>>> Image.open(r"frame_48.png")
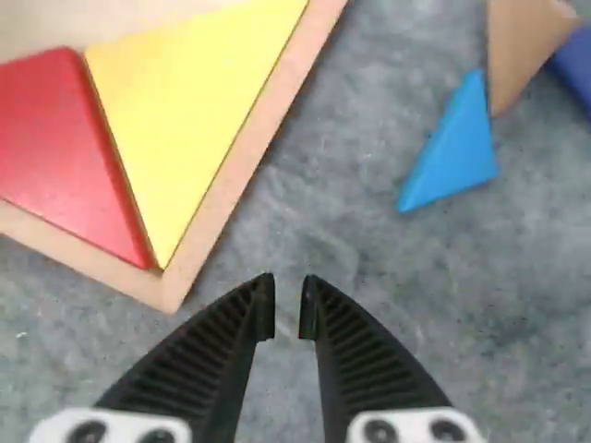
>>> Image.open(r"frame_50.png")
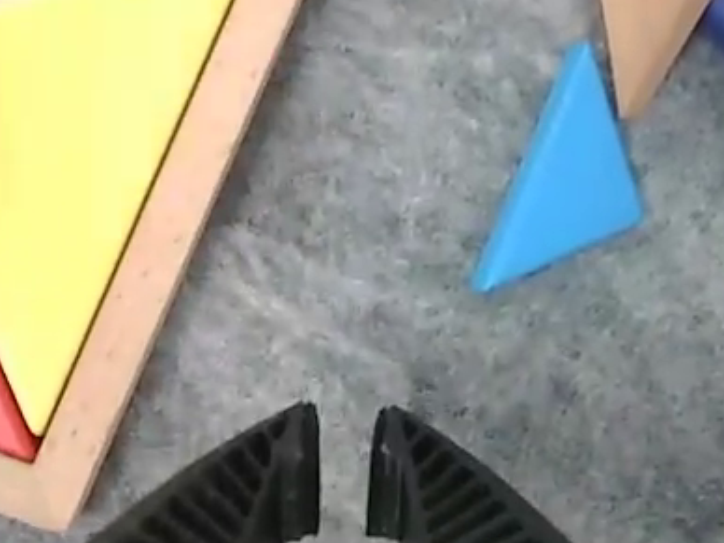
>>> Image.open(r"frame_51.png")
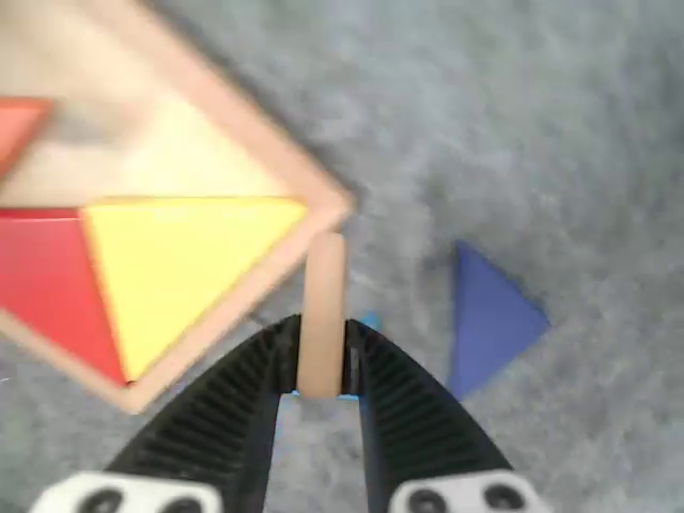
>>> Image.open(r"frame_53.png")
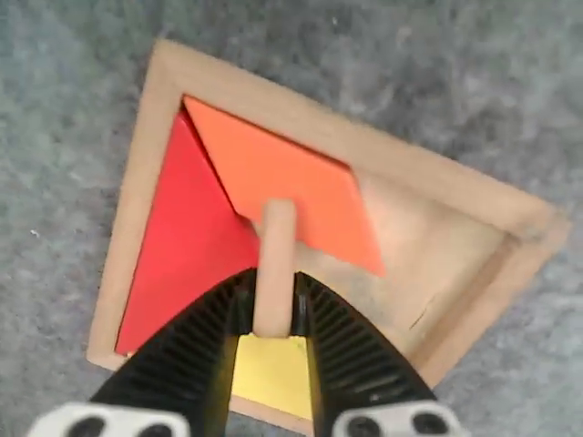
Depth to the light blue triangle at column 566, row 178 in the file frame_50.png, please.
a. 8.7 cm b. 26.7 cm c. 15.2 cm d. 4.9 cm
c
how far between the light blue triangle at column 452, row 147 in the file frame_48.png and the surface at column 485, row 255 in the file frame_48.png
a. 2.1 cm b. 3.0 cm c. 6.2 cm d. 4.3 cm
d
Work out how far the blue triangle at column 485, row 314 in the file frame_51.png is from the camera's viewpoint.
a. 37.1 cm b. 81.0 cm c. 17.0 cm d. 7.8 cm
c
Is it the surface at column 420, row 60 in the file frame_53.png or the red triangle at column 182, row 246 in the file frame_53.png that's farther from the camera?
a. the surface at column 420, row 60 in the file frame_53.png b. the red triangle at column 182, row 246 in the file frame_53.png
b
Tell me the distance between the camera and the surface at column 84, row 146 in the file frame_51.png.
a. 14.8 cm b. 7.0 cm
a
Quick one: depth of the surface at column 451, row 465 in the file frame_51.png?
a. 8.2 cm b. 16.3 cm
a
